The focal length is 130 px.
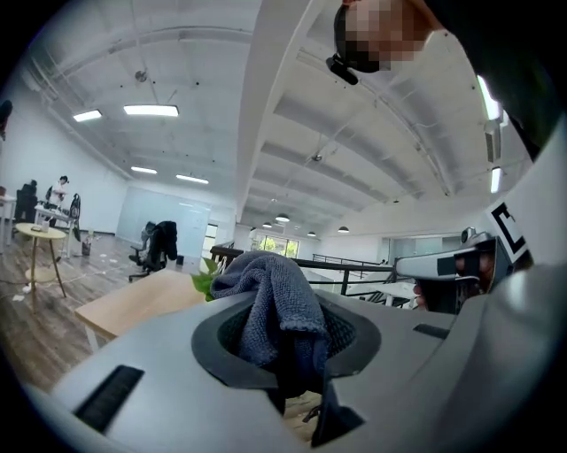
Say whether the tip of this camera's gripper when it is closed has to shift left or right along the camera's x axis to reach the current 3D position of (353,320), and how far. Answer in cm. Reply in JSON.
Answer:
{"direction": "right", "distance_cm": 3.4}

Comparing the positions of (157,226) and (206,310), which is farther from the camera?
(157,226)

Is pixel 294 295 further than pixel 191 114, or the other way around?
pixel 191 114

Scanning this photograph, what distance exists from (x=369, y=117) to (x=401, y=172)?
215.8cm

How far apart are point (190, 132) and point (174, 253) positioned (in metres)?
3.017

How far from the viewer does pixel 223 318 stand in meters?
0.065

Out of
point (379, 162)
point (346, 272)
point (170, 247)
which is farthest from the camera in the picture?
point (379, 162)

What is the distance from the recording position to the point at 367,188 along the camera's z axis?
4.081 metres

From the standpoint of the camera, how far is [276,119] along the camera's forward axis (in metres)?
2.284

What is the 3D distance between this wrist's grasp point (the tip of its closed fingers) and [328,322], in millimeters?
43

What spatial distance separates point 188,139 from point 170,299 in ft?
13.599

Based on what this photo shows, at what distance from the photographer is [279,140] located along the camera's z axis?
9.520 feet

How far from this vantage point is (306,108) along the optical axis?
189.5 centimetres

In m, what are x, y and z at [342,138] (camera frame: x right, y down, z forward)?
(1.255, -1.826, 2.321)

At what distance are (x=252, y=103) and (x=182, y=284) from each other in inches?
55.69

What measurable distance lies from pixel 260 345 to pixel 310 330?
0.031 meters

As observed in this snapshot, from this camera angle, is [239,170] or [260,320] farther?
[239,170]

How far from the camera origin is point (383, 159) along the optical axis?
2.613 m

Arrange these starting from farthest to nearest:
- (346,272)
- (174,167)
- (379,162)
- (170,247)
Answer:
(174,167) > (379,162) > (170,247) > (346,272)

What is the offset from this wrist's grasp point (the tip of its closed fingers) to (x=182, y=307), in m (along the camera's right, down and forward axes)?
(-0.476, 0.332, 0.382)

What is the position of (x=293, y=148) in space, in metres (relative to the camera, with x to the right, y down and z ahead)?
(0.311, -2.007, 3.109)

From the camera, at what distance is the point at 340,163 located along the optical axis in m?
3.275

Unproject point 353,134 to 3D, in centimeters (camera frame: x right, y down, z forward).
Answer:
(144.7, -186.3, 220.0)

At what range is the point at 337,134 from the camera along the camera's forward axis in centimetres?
227.5

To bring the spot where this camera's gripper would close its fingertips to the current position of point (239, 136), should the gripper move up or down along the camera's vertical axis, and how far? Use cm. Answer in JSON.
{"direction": "up", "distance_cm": 96.9}

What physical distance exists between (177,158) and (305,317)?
18.424 feet

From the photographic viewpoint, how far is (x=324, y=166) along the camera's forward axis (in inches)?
142.65
